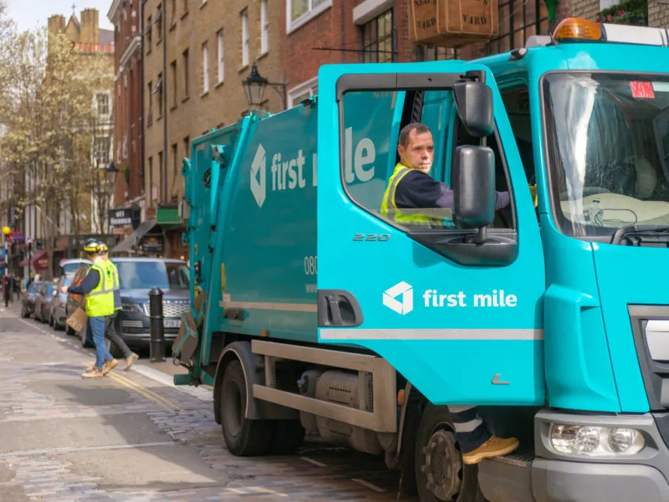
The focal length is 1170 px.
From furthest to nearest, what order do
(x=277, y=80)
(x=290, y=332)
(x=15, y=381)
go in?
1. (x=277, y=80)
2. (x=15, y=381)
3. (x=290, y=332)

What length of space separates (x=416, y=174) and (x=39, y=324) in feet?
96.9

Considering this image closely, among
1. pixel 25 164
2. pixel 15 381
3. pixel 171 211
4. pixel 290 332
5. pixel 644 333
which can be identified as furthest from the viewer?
pixel 25 164

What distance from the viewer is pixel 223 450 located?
982cm

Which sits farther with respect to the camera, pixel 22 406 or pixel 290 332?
pixel 22 406

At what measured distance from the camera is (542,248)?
5610mm

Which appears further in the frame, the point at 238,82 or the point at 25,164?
the point at 25,164

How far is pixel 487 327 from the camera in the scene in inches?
223

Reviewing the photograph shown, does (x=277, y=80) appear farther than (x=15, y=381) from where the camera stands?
Yes

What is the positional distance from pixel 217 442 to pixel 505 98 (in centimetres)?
518

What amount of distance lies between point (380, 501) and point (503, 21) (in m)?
11.5

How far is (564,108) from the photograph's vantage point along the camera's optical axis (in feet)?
18.8

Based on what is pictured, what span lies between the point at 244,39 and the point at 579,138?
27.5 metres

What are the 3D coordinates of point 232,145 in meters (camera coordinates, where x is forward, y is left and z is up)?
(9.82, 0.85, 0.89)

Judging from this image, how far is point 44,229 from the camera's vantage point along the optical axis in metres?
76.8

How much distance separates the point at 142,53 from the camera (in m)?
49.3

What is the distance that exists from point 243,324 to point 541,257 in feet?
13.2

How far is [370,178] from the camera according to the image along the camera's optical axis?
21.4 feet

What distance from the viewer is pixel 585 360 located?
17.4 feet

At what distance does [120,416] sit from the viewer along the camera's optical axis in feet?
39.3

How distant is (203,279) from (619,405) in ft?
18.8

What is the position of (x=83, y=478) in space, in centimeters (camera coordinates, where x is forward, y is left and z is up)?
(848, 182, -165)

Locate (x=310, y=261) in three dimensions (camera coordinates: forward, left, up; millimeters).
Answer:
(7731, 159, -70)
